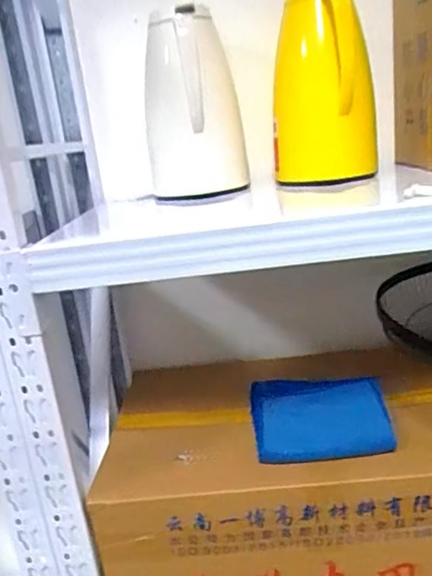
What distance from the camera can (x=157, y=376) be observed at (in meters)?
1.106

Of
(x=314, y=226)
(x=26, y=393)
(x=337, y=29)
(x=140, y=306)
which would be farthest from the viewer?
(x=140, y=306)

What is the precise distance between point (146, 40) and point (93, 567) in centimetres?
77.0

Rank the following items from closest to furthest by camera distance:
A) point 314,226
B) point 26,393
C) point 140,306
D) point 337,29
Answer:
1. point 314,226
2. point 26,393
3. point 337,29
4. point 140,306

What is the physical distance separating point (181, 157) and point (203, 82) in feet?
0.491

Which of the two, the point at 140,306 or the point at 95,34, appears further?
the point at 140,306

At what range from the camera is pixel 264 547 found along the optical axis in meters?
0.705

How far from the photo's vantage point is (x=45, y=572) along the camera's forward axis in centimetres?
73.6

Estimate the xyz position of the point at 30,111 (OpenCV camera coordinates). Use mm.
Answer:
(-324, -308, 988)

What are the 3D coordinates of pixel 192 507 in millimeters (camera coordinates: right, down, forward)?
(-30, 278, 696)

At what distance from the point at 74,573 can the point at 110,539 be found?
7.8 cm

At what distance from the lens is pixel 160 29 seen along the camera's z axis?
0.880 m

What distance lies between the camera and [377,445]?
0.728 meters

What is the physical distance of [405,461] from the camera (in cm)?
70.4

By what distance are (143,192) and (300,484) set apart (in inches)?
21.21

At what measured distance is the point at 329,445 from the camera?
0.736 meters

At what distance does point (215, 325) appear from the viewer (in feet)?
3.764

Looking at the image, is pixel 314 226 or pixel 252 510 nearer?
pixel 314 226

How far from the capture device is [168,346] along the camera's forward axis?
4.138ft

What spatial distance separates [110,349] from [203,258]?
20.09 inches

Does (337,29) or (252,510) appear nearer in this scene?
(252,510)

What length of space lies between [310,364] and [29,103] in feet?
2.267

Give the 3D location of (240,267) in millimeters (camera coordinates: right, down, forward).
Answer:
(26, -22, 602)
